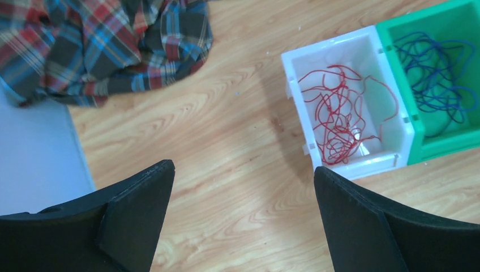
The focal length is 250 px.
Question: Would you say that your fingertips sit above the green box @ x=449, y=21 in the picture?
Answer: No.

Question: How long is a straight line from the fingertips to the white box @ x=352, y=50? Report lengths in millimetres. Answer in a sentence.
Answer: Distance from the claw tips to the white box @ x=352, y=50 is estimated at 258 mm.

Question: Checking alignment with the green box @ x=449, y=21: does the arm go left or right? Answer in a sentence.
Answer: The lateral correction needed for the green box @ x=449, y=21 is to the right.

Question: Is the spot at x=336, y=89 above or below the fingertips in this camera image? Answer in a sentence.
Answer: The spot at x=336, y=89 appears above the fingertips in the camera image.

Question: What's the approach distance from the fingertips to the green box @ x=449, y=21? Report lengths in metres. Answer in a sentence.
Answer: Along the gripper's pointing direction, the green box @ x=449, y=21 lies ahead of the fingertips by 0.24 m.

